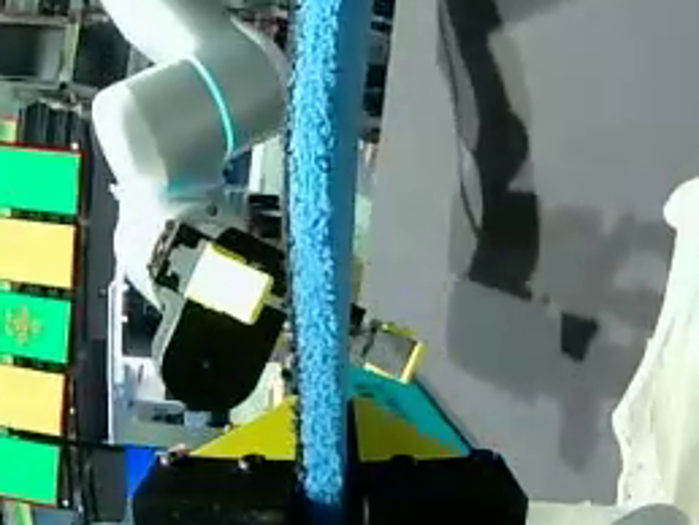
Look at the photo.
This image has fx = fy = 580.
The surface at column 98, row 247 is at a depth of 252.1in.
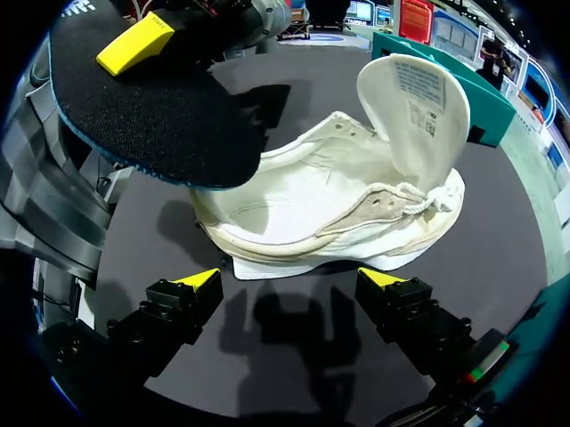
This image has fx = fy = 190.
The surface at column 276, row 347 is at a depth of 5.7in.
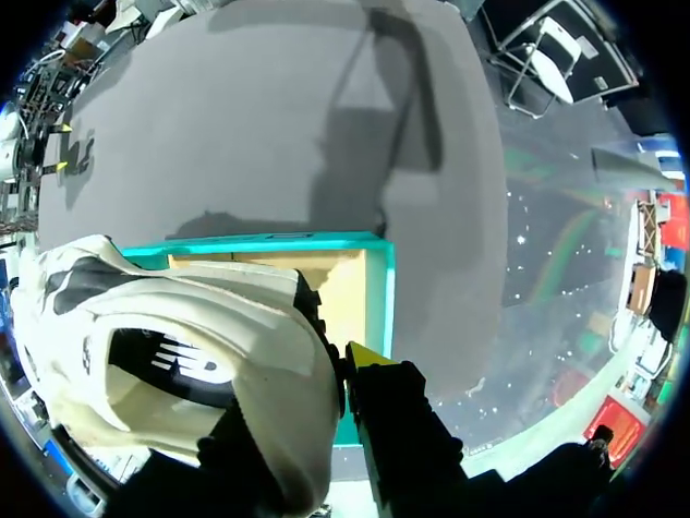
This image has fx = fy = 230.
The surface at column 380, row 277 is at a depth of 9.9in.
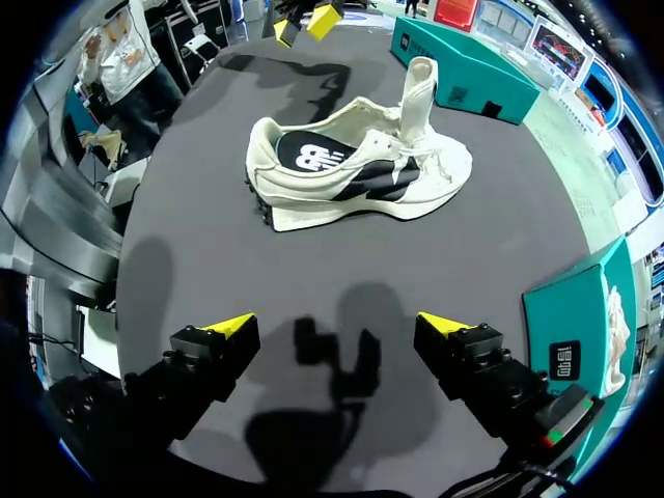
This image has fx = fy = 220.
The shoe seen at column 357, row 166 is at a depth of 7.4in.
